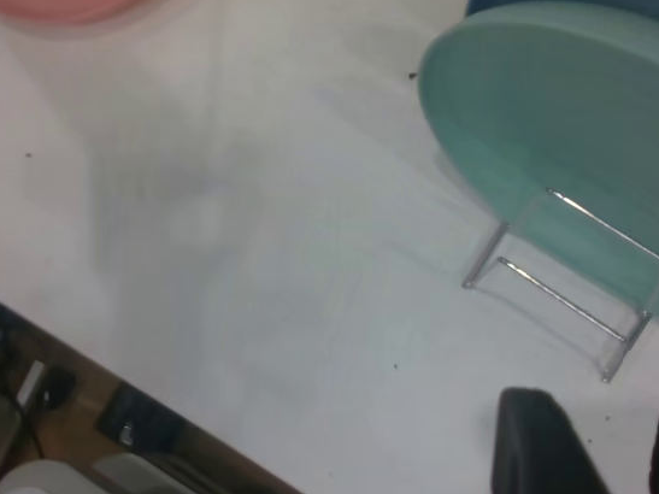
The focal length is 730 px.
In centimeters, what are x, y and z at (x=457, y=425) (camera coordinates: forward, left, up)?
(39.3, -6.8, -9.6)

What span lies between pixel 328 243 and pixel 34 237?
0.19 meters

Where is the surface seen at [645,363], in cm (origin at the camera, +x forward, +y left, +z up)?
(38.4, -16.2, -6.0)

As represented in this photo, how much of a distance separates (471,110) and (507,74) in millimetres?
50

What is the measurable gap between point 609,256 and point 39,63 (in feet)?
1.25

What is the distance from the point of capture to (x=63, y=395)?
4.475 feet

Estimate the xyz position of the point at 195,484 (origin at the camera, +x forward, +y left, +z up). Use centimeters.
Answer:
(103.8, 19.0, -33.9)

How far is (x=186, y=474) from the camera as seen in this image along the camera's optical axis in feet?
3.68

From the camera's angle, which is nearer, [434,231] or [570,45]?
[570,45]

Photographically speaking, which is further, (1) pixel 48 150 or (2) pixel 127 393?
(2) pixel 127 393

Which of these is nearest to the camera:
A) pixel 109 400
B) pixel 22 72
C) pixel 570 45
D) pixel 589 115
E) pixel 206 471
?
pixel 570 45

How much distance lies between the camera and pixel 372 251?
42.4cm

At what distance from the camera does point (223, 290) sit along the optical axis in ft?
1.43

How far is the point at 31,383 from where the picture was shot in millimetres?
1353

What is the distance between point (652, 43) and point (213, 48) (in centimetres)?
31.5

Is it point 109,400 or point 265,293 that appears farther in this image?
point 109,400

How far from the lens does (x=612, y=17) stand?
0.23m

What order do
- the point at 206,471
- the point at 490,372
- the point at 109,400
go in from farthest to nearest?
the point at 109,400 → the point at 206,471 → the point at 490,372

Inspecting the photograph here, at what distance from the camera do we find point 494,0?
0.995 ft

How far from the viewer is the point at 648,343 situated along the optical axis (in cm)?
38.6

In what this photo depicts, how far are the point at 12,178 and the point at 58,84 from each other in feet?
0.23

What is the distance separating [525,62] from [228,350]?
243mm

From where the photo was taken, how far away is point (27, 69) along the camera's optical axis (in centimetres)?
49.6
